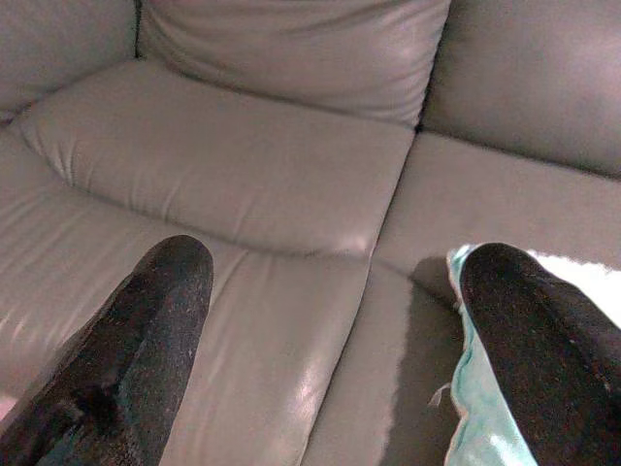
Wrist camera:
The scene depth at the spot at (100, 282) is 16.4 inches.
The distance between the lens and the spot at (266, 56) is 25.1 inches.
A string stretched from the spot at (420, 109) to the spot at (266, 56) would measure 10.7 inches.
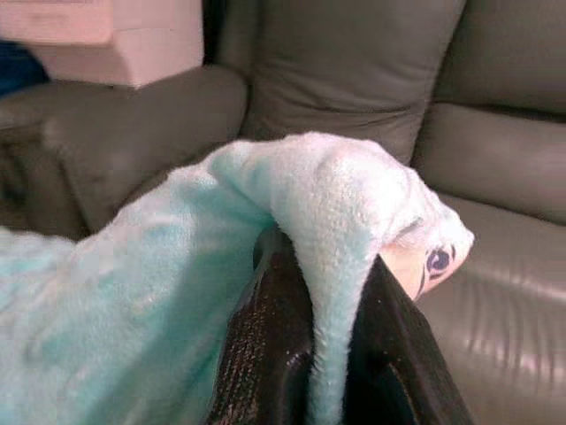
The scene depth at the spot at (144, 200) is 5.2 inches.
The distance between the lens and the spot at (454, 118) is 39.8 inches.
A string stretched from the spot at (454, 118) to the spot at (518, 96) would measure 6.1 inches.
